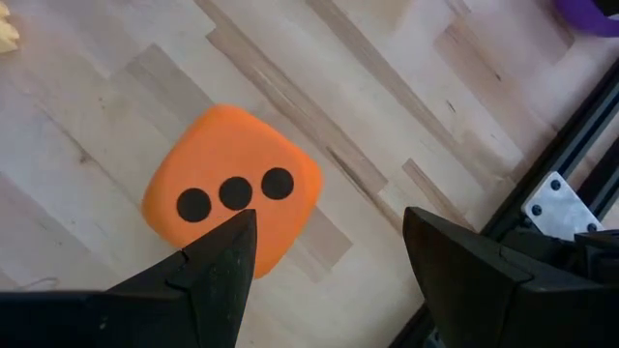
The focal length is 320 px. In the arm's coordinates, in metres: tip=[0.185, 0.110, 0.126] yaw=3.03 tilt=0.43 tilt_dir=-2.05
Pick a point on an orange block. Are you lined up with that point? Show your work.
Orange block: pixel (233, 169)
Where the gripper would land: (308, 210)
Offset right in the image: about -0.039 m
Offset up in the image: about 0.022 m
Image right, in the arm's axes = (cos(yaw), sin(yaw)) = (cos(3.03), sin(3.03)) = (-0.994, 0.111)
Image up, in the arm's axes = (-sin(yaw), cos(yaw)) = (-0.111, -0.994)
Move = offset right * image right + offset up * image up = -0.039 * (-0.994, 0.111) + 0.022 * (-0.111, -0.994) = (0.036, -0.026) m
Goal = tip + move = (0.185, 0.110) + (0.036, -0.026) = (0.221, 0.084) m
Distance to move = sqrt(0.036^2 + (-0.026)^2) = 0.044 m
Lined up (within 0.02 m)? 0.044 >= 0.02, so no
